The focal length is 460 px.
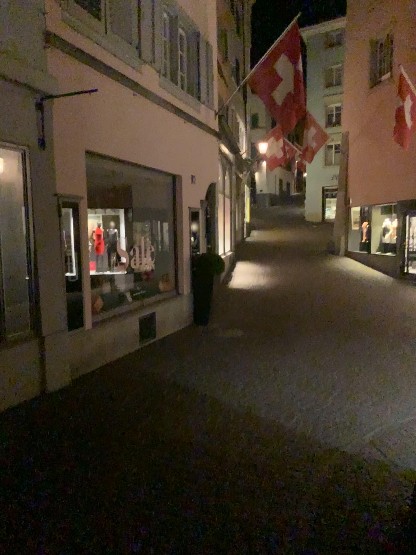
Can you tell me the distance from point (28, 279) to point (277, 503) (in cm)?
307

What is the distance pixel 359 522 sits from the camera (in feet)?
9.10

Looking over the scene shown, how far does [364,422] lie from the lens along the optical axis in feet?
14.7

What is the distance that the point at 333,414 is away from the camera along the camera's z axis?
4.64 metres

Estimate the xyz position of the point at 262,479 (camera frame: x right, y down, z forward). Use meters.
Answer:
(0.39, 1.47, 3.27)

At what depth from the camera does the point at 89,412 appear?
4230 millimetres

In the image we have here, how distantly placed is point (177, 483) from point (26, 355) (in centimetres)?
215

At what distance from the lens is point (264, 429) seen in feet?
13.8

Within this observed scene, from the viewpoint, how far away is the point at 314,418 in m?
4.53

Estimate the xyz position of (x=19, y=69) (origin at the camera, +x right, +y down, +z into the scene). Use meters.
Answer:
(-1.75, -1.89, 4.33)

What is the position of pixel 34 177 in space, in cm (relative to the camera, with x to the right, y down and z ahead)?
(-171, -93, 460)

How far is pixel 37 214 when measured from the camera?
4.65 m

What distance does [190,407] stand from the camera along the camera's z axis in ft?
14.9

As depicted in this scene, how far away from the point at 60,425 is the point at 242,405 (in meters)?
1.78

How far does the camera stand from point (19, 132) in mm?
4398
